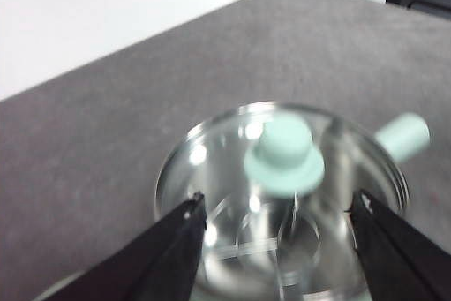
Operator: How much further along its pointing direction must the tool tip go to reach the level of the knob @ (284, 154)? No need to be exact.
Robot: 10 cm.
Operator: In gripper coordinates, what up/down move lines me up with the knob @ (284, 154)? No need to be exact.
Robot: 4 cm down.
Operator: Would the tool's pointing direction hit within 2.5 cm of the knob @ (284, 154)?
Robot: no
